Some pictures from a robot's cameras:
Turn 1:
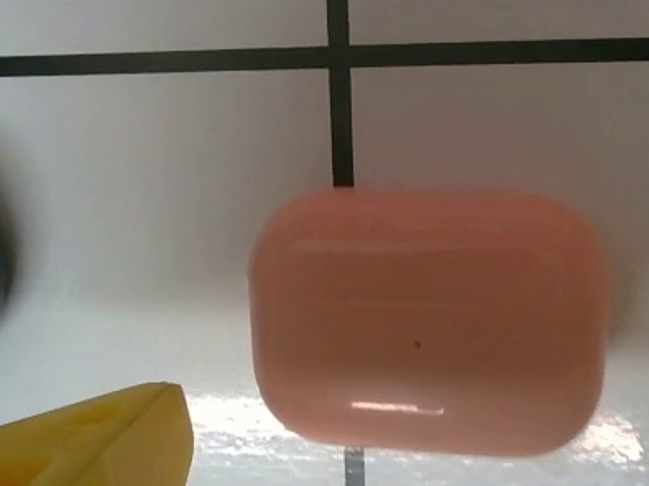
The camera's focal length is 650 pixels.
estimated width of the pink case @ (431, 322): 5.9 centimeters
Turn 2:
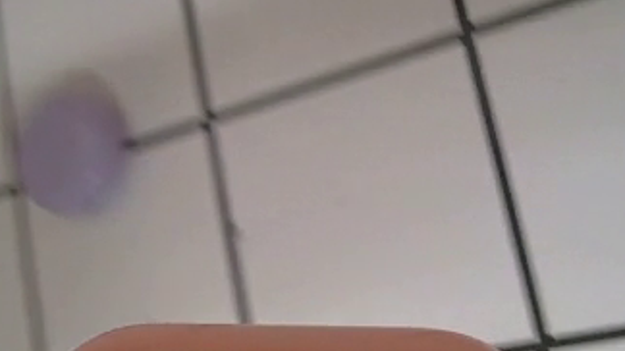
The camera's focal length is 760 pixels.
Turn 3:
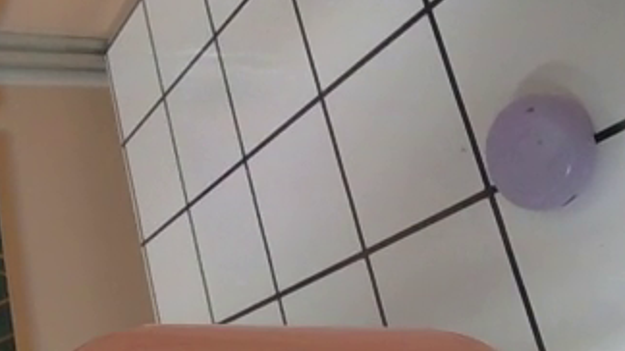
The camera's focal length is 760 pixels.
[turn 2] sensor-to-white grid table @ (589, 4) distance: 22.8 centimeters
